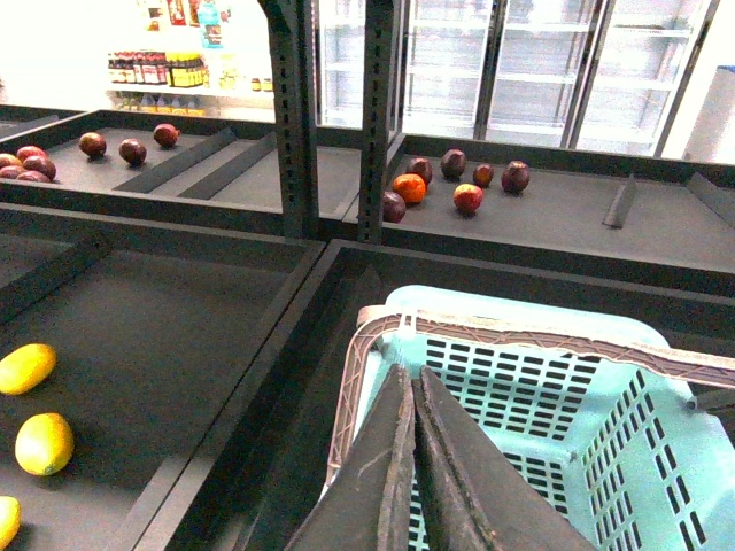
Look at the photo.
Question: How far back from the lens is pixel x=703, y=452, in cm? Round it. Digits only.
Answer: 35

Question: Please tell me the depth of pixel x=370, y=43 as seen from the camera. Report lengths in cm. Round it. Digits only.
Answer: 69

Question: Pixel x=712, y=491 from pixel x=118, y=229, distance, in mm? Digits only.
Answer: 1039

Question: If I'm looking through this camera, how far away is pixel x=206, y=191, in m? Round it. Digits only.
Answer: 1.25

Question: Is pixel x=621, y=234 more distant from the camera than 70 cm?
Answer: Yes.

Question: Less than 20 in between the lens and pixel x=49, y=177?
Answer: No.

